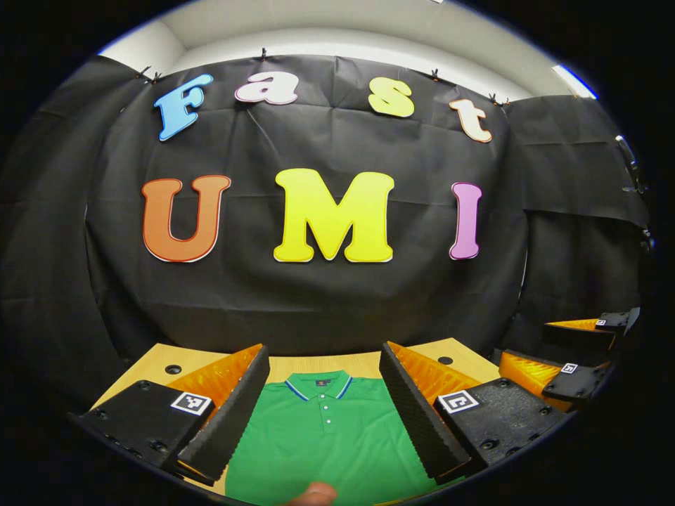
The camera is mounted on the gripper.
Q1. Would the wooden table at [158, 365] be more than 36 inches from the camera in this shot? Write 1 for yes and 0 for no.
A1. 0

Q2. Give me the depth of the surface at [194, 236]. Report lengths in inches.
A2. 22.5 inches

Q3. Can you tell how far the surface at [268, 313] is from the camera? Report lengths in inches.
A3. 24.0 inches

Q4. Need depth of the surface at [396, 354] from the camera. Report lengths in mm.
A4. 127 millimetres

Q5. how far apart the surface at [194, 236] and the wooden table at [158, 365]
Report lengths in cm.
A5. 46.3 centimetres

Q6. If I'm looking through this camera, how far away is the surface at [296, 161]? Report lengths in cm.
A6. 62.0 centimetres

